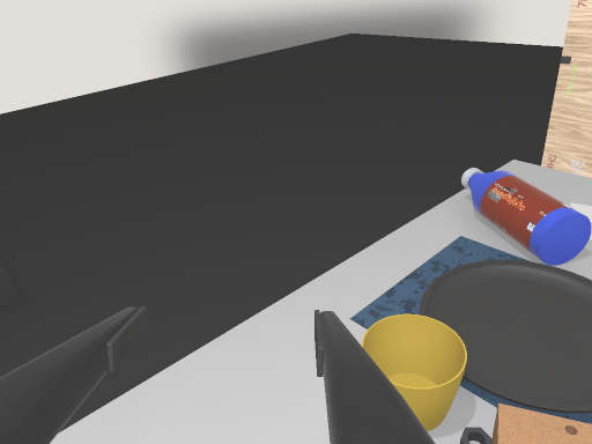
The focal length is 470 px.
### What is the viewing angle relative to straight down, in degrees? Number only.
61

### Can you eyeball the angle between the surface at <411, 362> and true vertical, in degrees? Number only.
12

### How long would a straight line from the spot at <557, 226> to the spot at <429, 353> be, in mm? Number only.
216

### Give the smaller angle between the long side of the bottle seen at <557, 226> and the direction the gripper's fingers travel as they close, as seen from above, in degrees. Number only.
75

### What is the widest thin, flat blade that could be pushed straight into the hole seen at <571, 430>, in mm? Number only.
7

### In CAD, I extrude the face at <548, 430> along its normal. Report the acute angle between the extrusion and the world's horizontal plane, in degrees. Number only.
90

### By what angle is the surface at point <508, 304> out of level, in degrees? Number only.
0

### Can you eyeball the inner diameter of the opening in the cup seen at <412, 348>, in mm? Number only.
73

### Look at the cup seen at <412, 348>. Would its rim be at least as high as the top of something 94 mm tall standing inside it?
nope

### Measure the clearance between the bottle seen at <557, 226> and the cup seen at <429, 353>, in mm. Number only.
194

